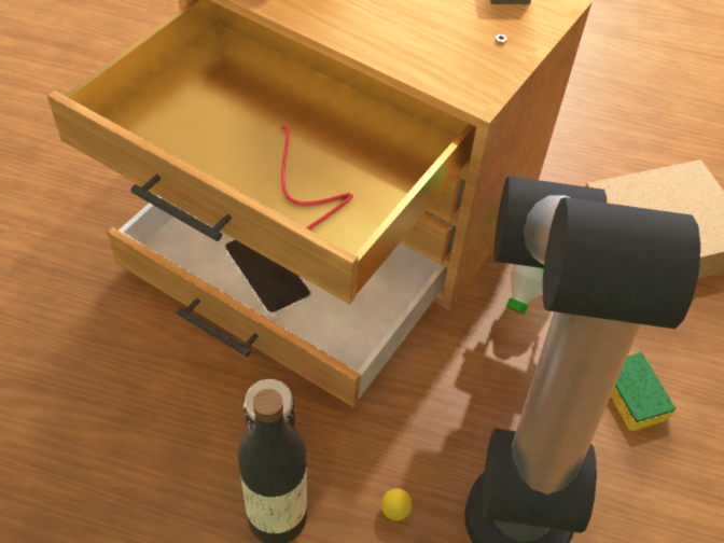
depth reading for the bottle @ [273, 472]:
94.3 centimeters
less depth (the phone @ [267, 279] vs the ball @ [397, 504]):
The ball
the spot at [237, 254] distance from viewpoint:
134.2 centimeters
depth at the sponge @ [641, 394]:
121.6 centimeters
the spot at [528, 147] camera range:
126.7 centimeters
farther from lens, the spot at [130, 211] or the spot at [270, 2]:
The spot at [130, 211]
the spot at [632, 320] depth (from camera):
77.2 centimeters
distance camera to the spot at [161, 430]:
118.7 centimeters
